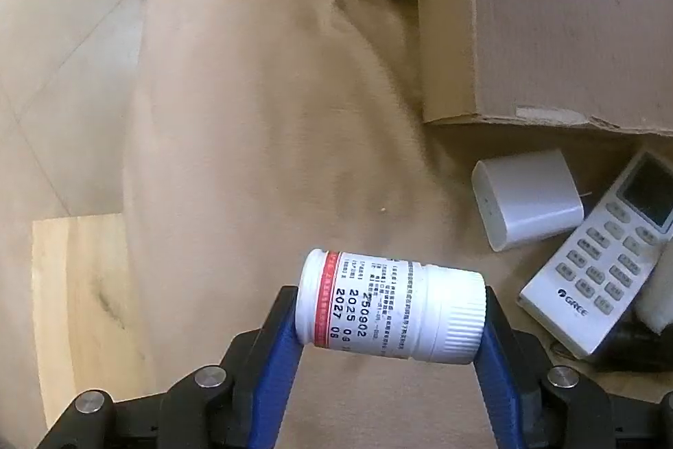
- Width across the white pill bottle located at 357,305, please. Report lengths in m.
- 0.026 meters
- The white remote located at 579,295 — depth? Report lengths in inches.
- 6.8 inches
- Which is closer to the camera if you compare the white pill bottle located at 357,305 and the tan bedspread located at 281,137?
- The white pill bottle
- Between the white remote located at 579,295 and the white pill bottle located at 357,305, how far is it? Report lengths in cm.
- 11.7 centimeters
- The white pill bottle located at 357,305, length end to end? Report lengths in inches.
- 1.9 inches
